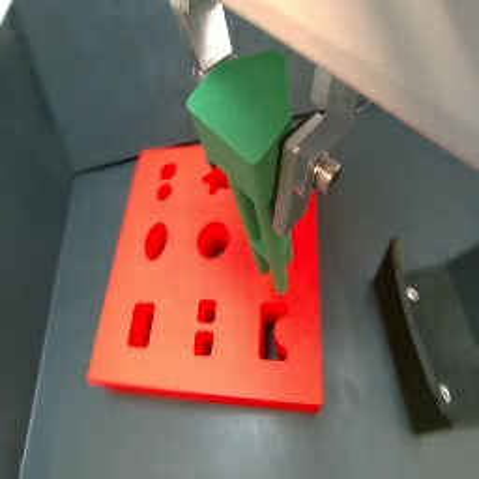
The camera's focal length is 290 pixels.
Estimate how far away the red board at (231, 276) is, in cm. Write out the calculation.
True span: about 22.8 cm
Edge pixels: (115, 262), (319, 288)
Span in the image = sqrt((319 - 115)^2 + (288 - 262)^2) = 206 px
Distance = focal length * true span / span in the image = 290 * 22.8 / 206 = 32.1 cm
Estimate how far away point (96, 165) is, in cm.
47.1
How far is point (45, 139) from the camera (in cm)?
43.8
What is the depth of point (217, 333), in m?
0.288
